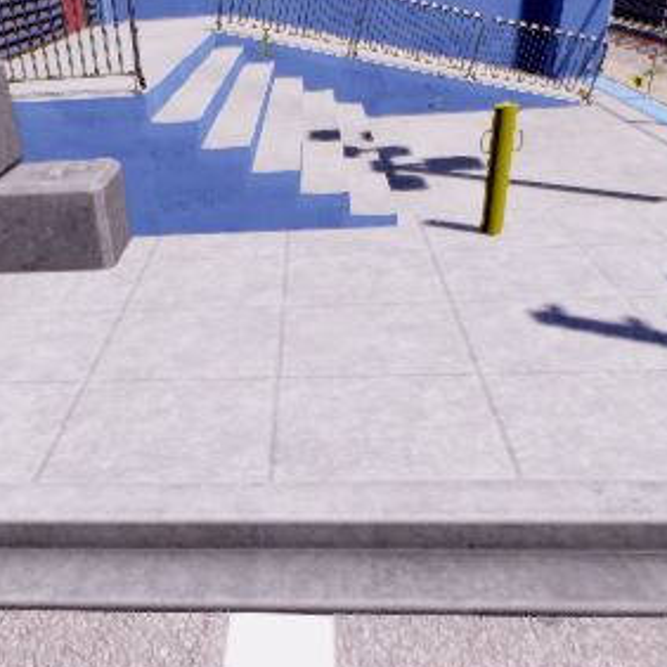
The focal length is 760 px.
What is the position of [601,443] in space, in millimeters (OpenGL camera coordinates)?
(1530, -672, -4579)

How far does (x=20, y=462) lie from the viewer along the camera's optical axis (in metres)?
4.33

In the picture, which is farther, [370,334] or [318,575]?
[370,334]

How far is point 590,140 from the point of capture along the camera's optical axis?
39.4 ft

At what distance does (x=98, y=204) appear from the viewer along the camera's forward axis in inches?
277

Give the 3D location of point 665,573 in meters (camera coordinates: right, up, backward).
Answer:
(1.63, -1.22, -3.87)

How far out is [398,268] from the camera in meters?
7.20

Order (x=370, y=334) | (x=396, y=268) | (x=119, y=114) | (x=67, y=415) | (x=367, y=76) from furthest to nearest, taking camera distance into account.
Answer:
1. (x=367, y=76)
2. (x=119, y=114)
3. (x=396, y=268)
4. (x=370, y=334)
5. (x=67, y=415)

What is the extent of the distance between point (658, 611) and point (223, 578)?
6.89 ft

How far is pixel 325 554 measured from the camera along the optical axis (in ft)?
12.9

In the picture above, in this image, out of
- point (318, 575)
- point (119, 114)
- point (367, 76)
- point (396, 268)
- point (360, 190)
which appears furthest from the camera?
point (367, 76)

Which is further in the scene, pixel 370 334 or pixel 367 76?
pixel 367 76

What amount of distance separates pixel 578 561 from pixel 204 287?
13.5 feet

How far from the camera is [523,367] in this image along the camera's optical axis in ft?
17.8

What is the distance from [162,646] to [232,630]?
0.35m

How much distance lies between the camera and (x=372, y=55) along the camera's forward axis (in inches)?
585

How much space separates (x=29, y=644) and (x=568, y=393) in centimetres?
361

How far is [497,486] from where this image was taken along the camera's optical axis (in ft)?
13.6

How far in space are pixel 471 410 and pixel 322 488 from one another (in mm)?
1273

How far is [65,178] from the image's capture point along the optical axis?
7.11 m

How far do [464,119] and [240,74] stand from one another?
3.88 metres

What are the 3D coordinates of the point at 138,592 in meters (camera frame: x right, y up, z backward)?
(-1.00, -1.33, -3.63)

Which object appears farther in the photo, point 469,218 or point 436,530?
point 469,218
